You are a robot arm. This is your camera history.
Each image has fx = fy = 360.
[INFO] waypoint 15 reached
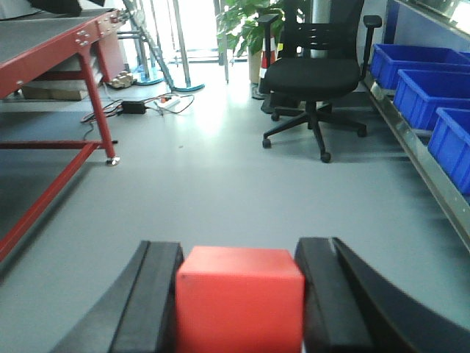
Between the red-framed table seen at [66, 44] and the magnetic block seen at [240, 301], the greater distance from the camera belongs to the red-framed table.
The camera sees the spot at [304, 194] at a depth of 1.75 m.
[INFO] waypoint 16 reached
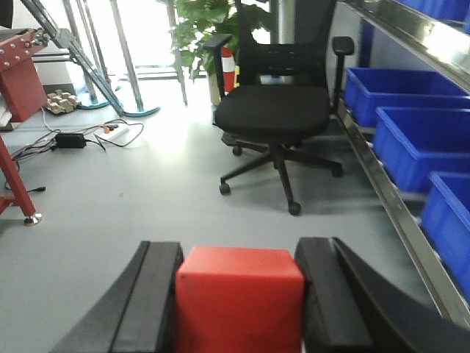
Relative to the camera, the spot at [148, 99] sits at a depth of 2.80 m.
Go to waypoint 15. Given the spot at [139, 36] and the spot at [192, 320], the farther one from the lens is the spot at [139, 36].
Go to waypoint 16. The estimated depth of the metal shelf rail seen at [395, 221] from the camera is 1.16 m.
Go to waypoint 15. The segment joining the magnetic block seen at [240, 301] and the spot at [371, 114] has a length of 2.53 m.
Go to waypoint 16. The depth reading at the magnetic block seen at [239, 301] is 0.09 m.
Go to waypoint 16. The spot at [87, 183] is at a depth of 1.94 m.
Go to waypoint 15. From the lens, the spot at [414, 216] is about 1.58 m away.
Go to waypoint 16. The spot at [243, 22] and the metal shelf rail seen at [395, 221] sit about 1.12 m from each other.
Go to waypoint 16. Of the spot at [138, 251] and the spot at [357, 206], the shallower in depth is the spot at [138, 251].
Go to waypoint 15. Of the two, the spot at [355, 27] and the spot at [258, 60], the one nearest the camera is the spot at [355, 27].
